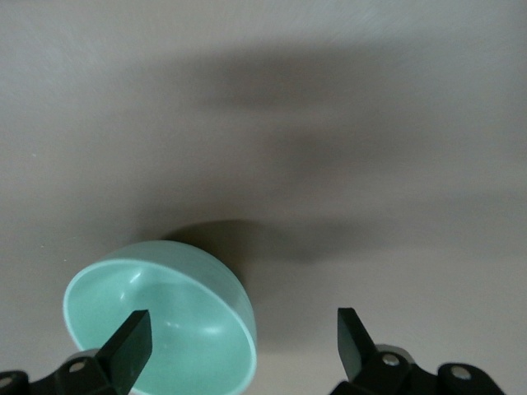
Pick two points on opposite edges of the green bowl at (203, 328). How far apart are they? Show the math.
True size ≈ 13.1 cm
Edges: (65, 318), (254, 318)
Size in the image = 254 - 65 = 189 px
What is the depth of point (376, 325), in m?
0.24
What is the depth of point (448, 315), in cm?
22.2
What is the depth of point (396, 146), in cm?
17.9
